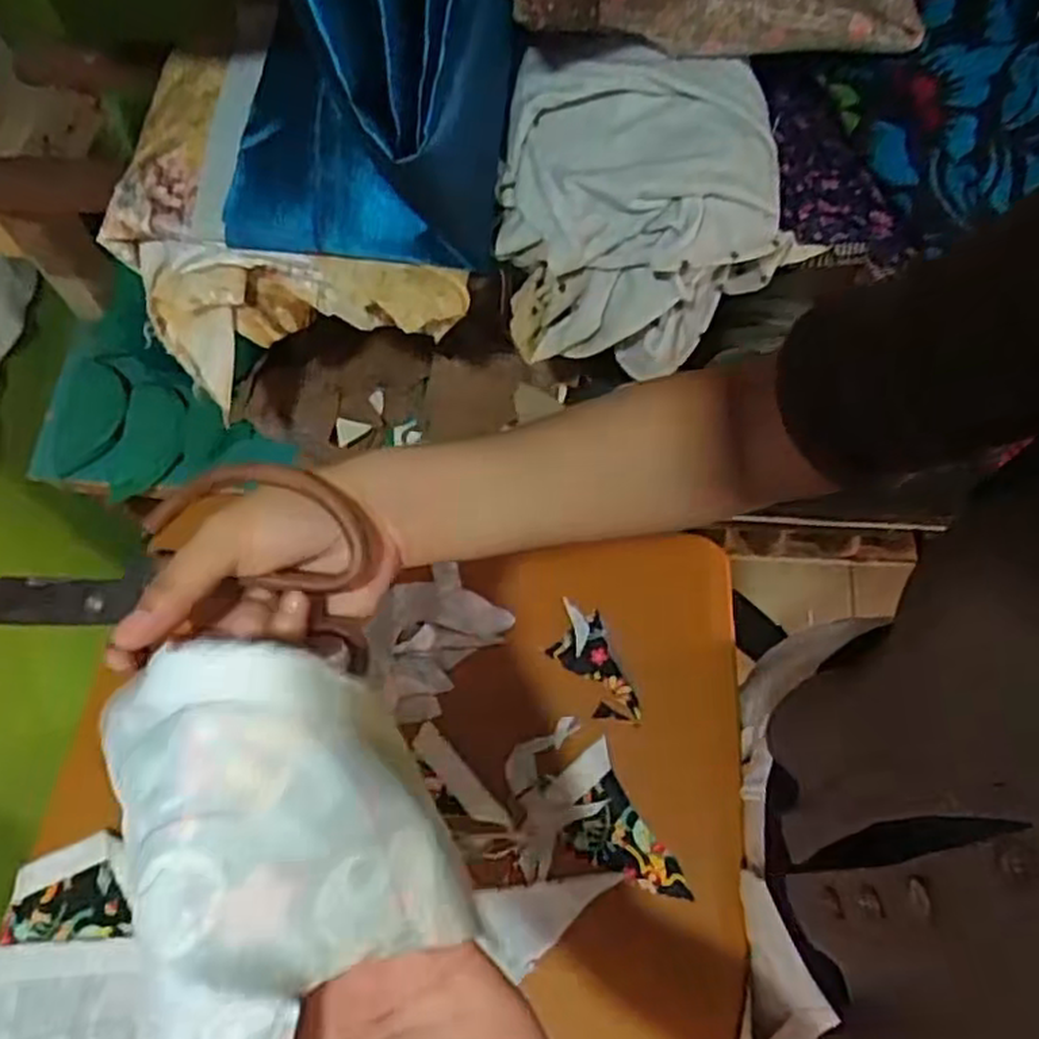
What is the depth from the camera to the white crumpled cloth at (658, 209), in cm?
57.4
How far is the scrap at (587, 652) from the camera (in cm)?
61.5
